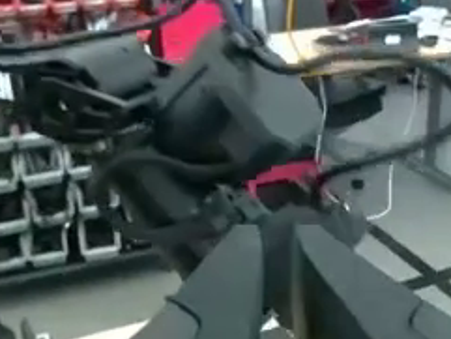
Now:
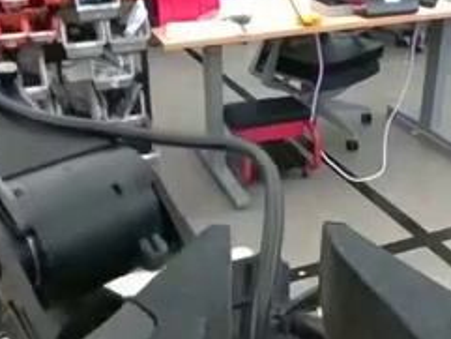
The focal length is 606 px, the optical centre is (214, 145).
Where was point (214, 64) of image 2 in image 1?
hidden
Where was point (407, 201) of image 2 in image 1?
[414, 239]
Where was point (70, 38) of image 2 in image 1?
hidden
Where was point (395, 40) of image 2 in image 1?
[398, 78]
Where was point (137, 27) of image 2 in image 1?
hidden
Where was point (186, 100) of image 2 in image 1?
hidden
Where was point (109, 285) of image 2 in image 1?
out of view
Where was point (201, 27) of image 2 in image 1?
hidden
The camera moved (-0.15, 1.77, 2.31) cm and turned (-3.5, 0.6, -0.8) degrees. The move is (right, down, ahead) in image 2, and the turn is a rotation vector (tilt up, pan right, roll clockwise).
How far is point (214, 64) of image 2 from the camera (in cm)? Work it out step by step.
In image 1: hidden, so can't triangulate
Depth by eye ≈ 266.3 cm
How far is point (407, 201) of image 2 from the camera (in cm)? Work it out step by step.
In image 1: (414, 239)
Lens distortion: small
Corrected for the turn = (414, 239) rotated by (3.5, -0.6, 0.8) degrees = (404, 204)
Parallax in x = 404 - 407 = -3 px, too small to triangulate
Depth by eye ≈ 265.3 cm
